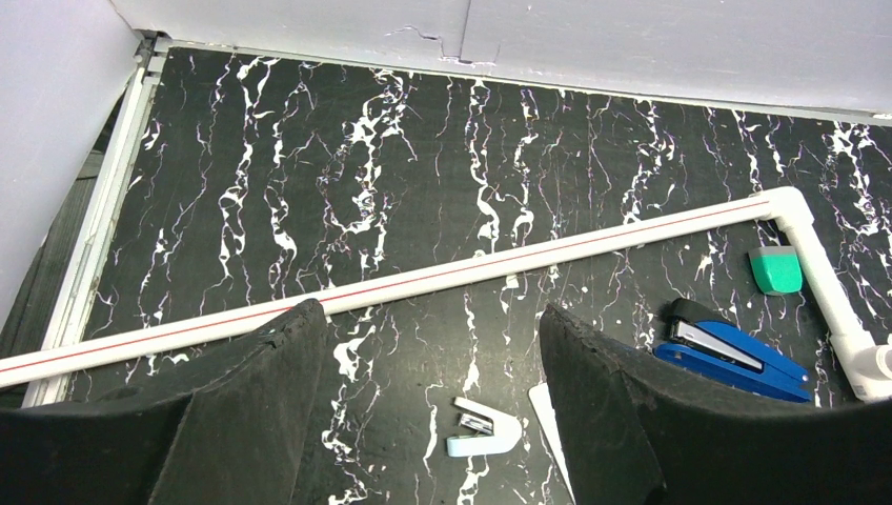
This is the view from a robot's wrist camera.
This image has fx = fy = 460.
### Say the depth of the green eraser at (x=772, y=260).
About 0.492 m.

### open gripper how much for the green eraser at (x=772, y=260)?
About 0.049 m.

